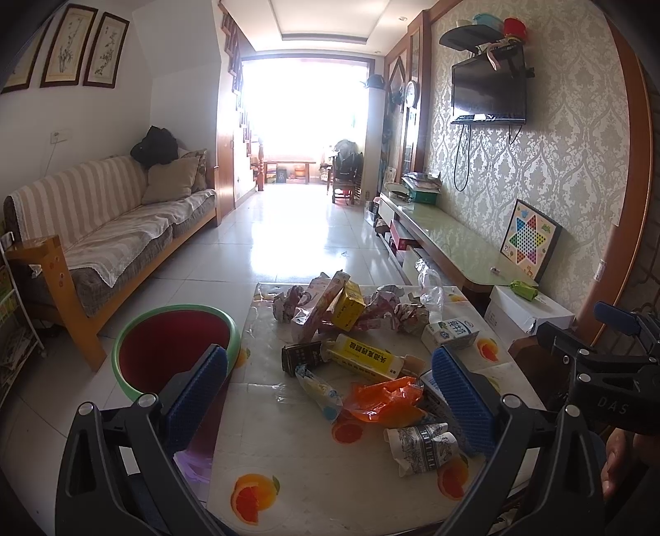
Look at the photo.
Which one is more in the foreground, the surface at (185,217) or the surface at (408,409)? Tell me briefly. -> The surface at (408,409), by the look of it.
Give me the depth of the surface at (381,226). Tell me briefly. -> Looks like 2.03m.
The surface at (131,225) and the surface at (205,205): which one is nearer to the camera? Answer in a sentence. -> The surface at (131,225) is nearer.
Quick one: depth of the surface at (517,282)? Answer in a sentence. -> The depth is 0.74m.
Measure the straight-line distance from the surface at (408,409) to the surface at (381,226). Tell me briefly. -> roughly 1.87m
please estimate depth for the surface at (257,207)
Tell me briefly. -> 3.00m or so.
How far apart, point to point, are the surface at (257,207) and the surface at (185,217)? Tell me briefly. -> 1.55m or so.
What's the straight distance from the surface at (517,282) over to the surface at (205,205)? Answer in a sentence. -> It comes to 2.13m.
